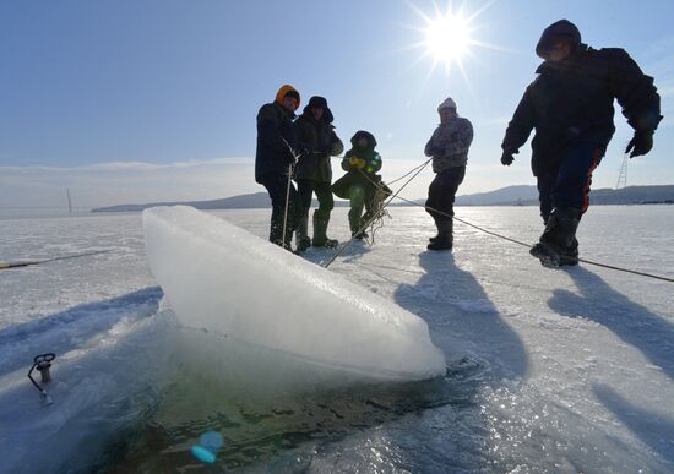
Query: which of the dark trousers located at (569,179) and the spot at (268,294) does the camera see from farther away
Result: dark trousers located at (569,179)
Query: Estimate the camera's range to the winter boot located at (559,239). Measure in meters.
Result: 2.90
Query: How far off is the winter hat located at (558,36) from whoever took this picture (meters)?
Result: 3.09
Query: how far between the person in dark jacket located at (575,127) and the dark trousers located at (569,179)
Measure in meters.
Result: 0.43
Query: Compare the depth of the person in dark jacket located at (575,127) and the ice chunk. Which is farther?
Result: person in dark jacket
